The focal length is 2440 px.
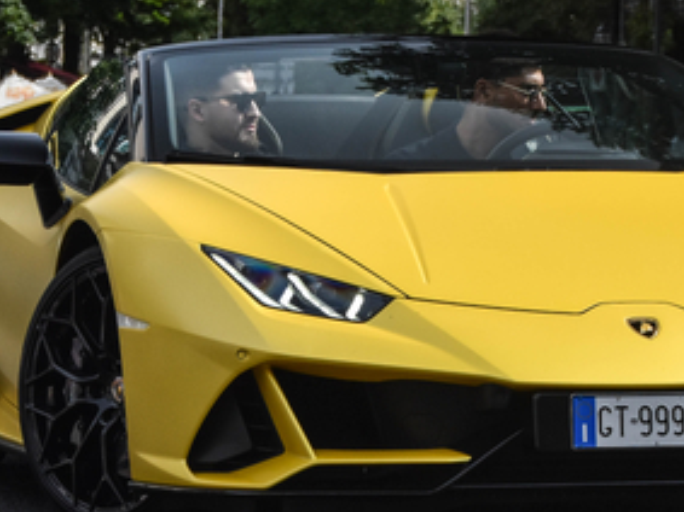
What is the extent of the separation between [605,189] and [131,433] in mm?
1280

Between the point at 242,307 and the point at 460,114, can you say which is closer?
the point at 242,307

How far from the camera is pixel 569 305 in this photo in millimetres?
5213

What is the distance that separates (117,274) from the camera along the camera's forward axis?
18.2 ft

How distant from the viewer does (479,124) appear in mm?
6209

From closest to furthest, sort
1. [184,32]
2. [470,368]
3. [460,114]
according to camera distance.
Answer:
[470,368], [460,114], [184,32]

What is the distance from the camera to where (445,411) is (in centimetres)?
513

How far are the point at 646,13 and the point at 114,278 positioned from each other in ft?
166

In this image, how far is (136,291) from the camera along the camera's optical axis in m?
5.46

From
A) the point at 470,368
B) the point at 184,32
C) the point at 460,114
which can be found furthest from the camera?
the point at 184,32

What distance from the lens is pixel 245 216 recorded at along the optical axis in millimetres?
5462

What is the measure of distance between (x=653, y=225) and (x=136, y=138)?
4.59 ft

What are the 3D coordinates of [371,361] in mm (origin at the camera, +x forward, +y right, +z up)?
(5071, 60, -219)

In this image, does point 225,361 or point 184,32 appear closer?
point 225,361

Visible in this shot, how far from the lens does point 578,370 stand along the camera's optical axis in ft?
16.6

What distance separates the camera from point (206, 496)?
5.29 meters

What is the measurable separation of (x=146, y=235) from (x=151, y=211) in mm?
86

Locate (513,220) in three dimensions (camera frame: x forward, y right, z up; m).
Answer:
(5.55, 0.39, 0.08)

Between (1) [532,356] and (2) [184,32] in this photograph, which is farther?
(2) [184,32]

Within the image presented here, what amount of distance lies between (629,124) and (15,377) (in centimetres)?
173

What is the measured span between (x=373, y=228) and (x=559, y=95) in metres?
1.18

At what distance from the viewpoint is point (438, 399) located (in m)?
5.13

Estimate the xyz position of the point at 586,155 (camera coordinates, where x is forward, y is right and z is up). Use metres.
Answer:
(6.16, 0.62, 0.25)
